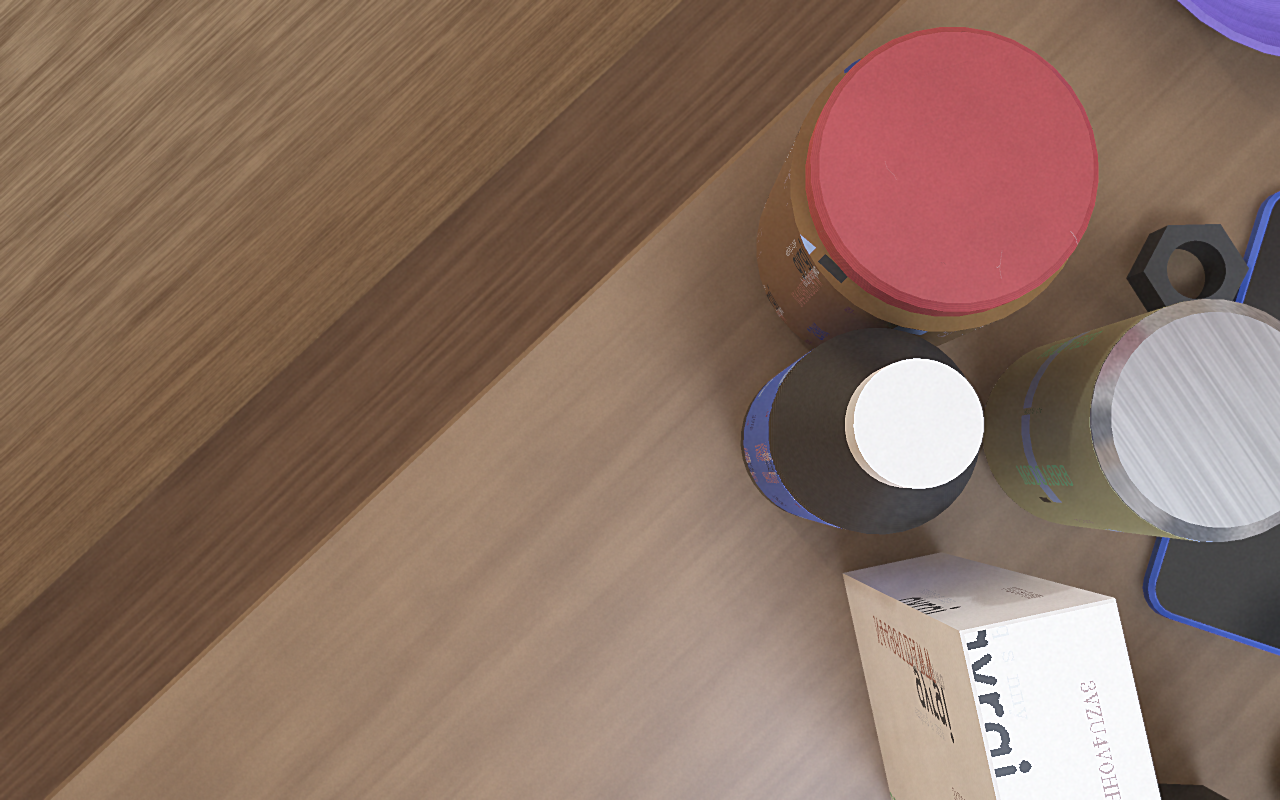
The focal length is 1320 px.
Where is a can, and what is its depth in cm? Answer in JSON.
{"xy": [1147, 425], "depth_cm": 35.3}
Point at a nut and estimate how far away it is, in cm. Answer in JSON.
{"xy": [1203, 246], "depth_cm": 46.6}
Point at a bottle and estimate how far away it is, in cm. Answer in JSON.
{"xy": [865, 433], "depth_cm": 30.3}
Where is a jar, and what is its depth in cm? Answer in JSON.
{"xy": [928, 190], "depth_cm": 34.6}
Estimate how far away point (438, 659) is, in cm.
47.0
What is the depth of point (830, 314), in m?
0.40
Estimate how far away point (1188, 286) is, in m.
0.48
